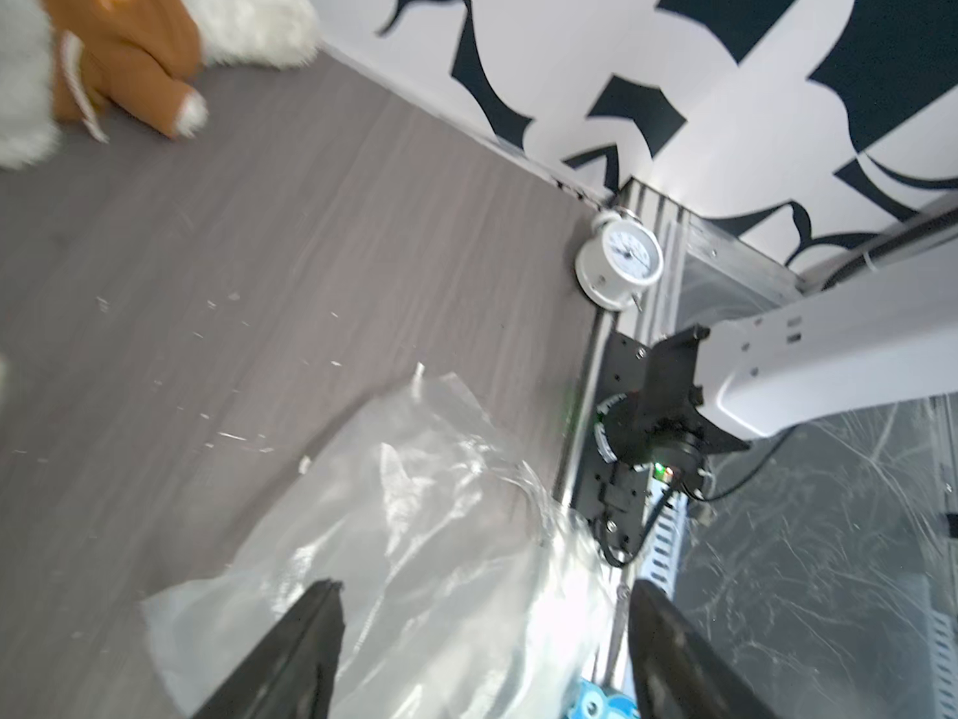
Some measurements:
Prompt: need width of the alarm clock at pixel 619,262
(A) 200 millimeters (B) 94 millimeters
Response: (B) 94 millimeters

